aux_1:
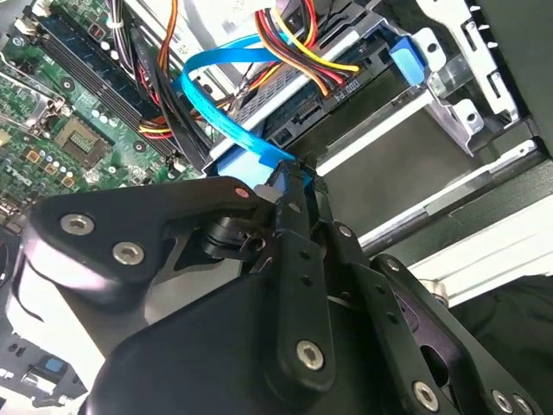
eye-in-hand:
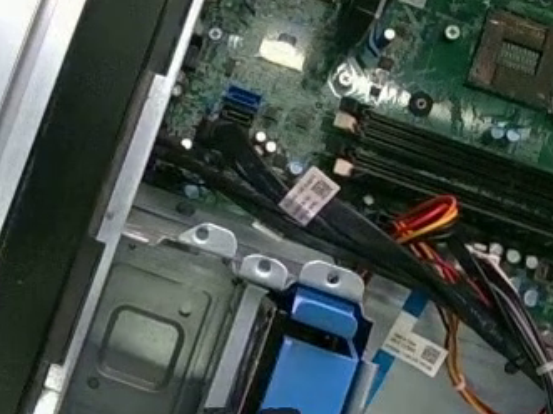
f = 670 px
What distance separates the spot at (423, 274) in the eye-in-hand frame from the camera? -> Approx. 25.7 cm.
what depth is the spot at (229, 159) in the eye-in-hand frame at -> Approx. 26.9 cm.
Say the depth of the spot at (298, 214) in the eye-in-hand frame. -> Approx. 25.1 cm.
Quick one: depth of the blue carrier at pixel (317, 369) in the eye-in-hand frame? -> Approx. 17.8 cm.
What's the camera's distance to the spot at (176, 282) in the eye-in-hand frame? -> Approx. 32.4 cm.
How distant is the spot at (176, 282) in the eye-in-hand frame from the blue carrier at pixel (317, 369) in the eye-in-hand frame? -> Approx. 15.8 cm.
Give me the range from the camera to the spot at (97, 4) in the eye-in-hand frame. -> Approx. 15.8 cm.
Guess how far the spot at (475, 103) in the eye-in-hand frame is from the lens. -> Approx. 33.2 cm.
